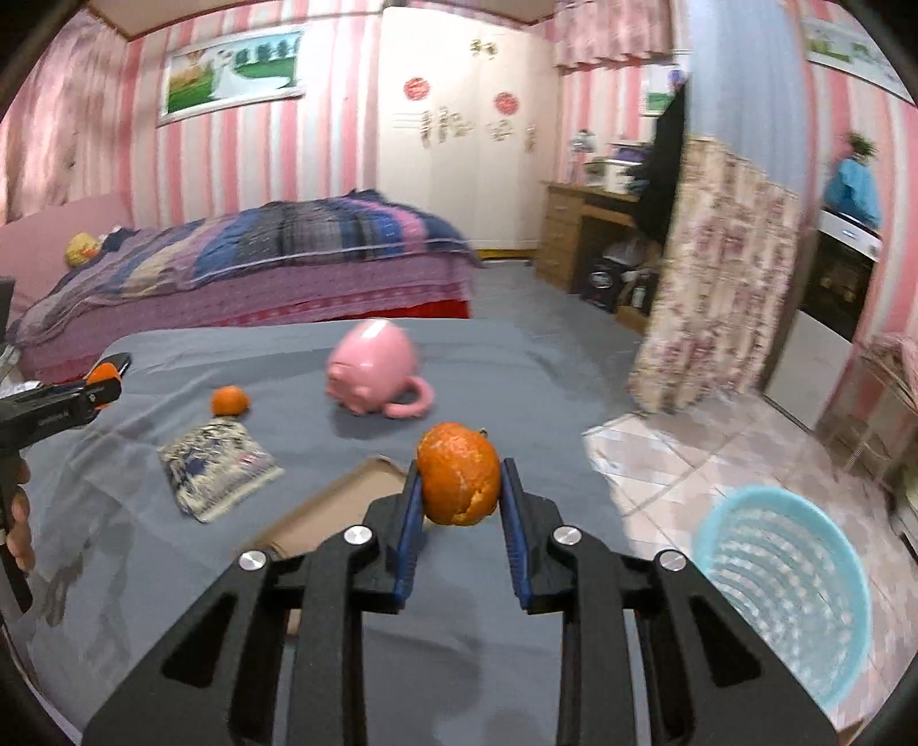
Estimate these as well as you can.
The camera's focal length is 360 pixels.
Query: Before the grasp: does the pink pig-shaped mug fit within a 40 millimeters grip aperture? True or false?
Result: false
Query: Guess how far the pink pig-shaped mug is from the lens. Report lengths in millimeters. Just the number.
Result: 311
